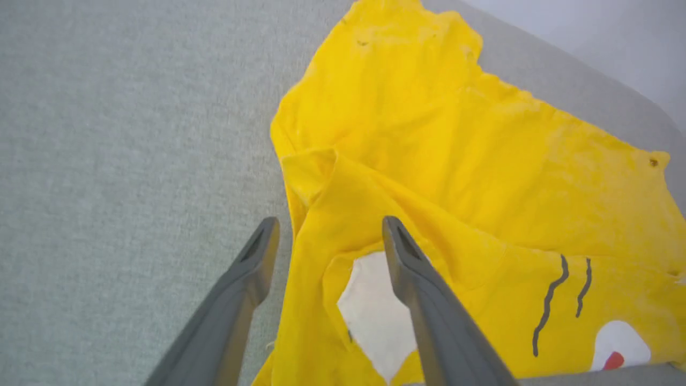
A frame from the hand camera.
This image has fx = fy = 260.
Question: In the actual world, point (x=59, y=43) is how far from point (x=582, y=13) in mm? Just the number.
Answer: 696

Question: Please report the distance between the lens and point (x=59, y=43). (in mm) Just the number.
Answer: 158

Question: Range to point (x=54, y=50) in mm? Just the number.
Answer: 156

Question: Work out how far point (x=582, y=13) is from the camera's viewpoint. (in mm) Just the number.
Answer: 430

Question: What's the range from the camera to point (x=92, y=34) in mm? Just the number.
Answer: 166

